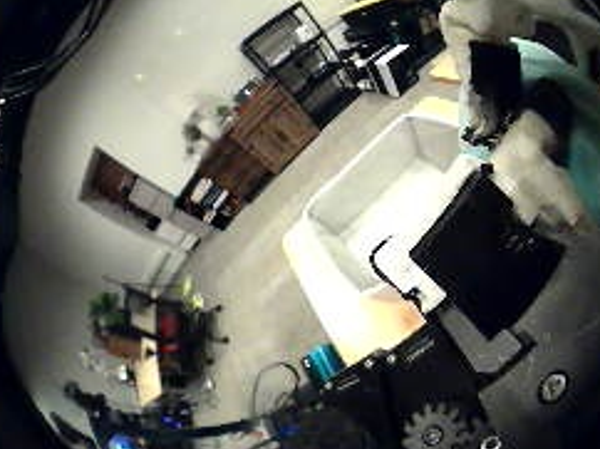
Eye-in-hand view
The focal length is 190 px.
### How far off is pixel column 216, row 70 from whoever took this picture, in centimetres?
159.3

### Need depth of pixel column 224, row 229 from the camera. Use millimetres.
2687

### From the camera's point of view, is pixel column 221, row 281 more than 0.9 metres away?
yes

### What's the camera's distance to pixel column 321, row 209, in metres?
0.423

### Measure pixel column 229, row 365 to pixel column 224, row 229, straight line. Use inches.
70.2

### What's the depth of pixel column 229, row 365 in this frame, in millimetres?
1537

